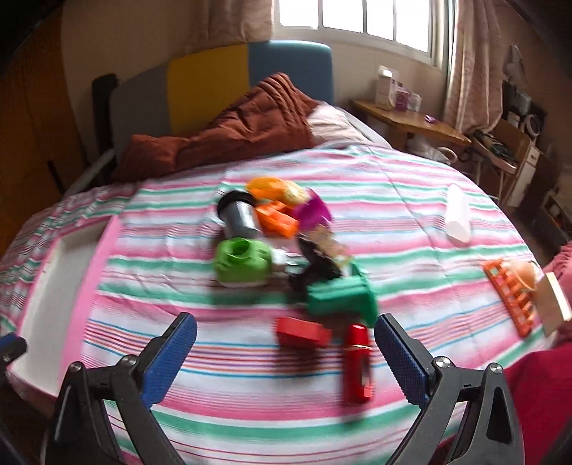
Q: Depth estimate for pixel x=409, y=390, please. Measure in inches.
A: About 2.6 inches.
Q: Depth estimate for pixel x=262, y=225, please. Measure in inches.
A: About 11.9 inches.
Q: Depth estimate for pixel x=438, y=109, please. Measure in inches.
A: About 40.3 inches.
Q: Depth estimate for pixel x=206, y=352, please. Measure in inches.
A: About 7.1 inches.
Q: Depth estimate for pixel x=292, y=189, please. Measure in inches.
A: About 12.6 inches.
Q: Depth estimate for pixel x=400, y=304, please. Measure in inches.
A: About 8.2 inches.
